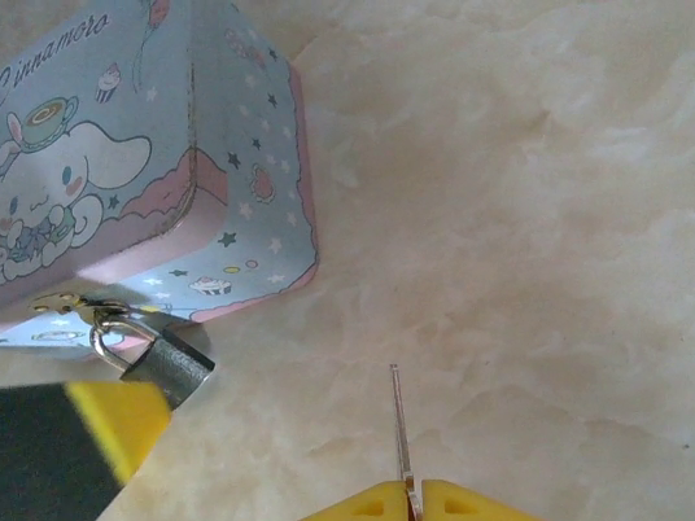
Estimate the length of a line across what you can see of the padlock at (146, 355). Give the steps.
Real size ≈ 4.9 cm
Edges: (94, 325), (198, 386)
Apparent size = √((198 − 94)² + (386 − 325)²) = 121 px
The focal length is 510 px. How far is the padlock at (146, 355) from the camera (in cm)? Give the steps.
Depth = focal length × real size ÷ apparent size = 510 × 4.9 ÷ 121 = 20.7 cm
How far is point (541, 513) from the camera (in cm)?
16.7
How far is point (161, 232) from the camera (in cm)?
16.5
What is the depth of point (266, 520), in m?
0.212
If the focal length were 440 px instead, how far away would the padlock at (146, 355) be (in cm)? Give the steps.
Depth = focal length × real size ÷ apparent size = 440 × 4.9 ÷ 121 = 17.8 cm
